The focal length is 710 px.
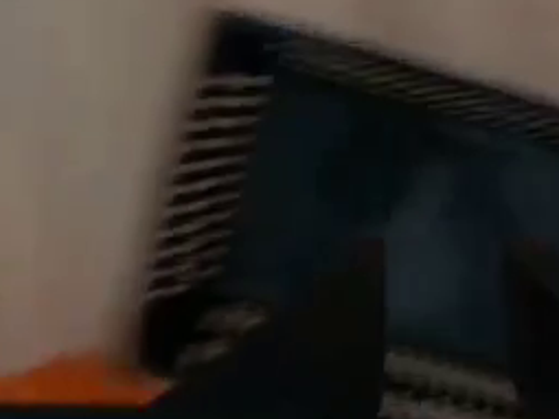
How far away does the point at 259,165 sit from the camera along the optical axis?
261 mm

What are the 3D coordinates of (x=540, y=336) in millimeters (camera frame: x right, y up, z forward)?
(32, -16, 84)

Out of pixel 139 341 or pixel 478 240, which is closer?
pixel 139 341

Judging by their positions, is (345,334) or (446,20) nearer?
(345,334)

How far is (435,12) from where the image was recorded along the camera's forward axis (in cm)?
24.2

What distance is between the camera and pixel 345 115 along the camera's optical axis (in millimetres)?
253

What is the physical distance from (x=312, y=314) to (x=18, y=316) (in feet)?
0.765

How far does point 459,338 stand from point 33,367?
16.2 cm

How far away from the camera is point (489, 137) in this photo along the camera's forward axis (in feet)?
0.817

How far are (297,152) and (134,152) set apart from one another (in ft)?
0.196

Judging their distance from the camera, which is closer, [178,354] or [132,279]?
[178,354]

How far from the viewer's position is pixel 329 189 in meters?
0.260

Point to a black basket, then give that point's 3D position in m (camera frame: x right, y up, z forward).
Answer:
[417,240], at (0.052, -0.011, 0.262)

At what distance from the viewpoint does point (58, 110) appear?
0.881 feet

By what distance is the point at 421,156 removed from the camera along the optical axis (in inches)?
10.00

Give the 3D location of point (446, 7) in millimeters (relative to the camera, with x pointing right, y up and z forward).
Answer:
(59, 71, 241)

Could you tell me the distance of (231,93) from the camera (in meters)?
0.239

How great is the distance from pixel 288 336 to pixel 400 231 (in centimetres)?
19.4
